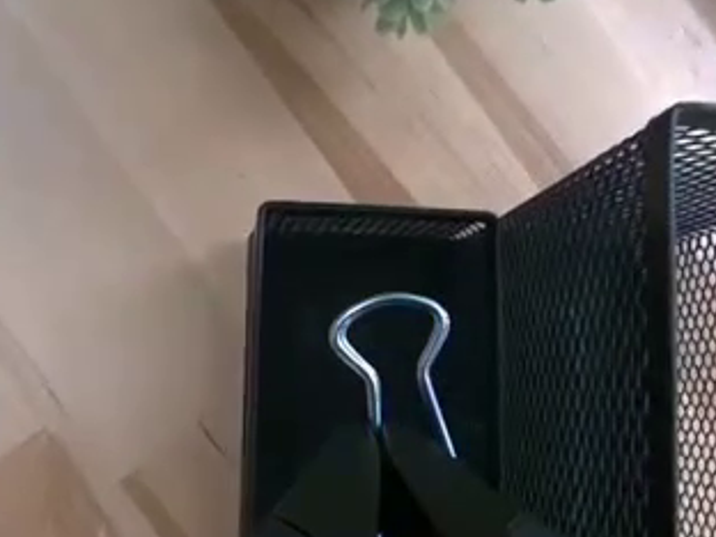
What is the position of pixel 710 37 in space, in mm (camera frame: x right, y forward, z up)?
(97, 215, 63)

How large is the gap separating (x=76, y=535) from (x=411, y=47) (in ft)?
0.484

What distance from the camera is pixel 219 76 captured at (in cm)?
18.9

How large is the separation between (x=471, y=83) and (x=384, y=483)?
139 millimetres

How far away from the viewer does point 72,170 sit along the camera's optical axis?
17.9 centimetres

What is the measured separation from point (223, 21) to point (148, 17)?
19mm

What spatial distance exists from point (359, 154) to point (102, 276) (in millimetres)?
71

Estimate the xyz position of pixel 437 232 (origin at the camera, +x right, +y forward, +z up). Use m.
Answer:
(0.017, 0.169, 0.008)

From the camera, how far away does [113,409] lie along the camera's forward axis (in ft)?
0.565

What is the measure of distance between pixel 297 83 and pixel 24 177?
0.071 metres

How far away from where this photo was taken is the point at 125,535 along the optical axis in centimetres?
16.8

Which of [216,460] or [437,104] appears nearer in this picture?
[216,460]

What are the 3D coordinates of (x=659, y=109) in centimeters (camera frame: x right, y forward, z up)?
(8.1, 20.9, 4.3)

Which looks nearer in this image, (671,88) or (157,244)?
(157,244)

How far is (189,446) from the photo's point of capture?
0.571 ft

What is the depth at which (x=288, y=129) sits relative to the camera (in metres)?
0.190

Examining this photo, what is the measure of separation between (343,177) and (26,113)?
0.079m

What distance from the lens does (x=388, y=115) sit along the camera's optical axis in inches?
7.69

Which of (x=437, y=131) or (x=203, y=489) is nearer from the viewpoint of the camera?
(x=203, y=489)

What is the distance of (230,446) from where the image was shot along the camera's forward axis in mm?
176

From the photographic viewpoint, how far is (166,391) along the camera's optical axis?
0.575 feet
